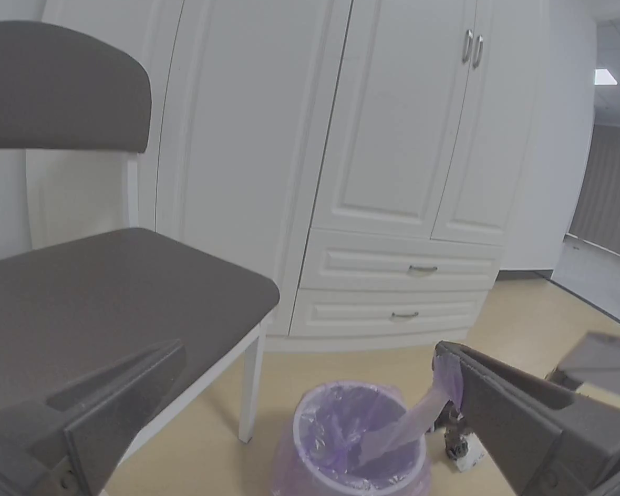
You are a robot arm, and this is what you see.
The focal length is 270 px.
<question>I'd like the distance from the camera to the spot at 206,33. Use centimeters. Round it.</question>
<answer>Roughly 48cm from the viewpoint.</answer>
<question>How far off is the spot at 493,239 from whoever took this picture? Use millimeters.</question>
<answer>Somewhere near 901mm.</answer>
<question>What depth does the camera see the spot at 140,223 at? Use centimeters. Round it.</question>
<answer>62cm, roughly.</answer>
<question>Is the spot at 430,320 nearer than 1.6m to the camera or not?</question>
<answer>Yes.</answer>
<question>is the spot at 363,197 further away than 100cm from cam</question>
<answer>No.</answer>
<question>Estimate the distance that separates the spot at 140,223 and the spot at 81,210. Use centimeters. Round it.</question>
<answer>I'd say 17cm.</answer>
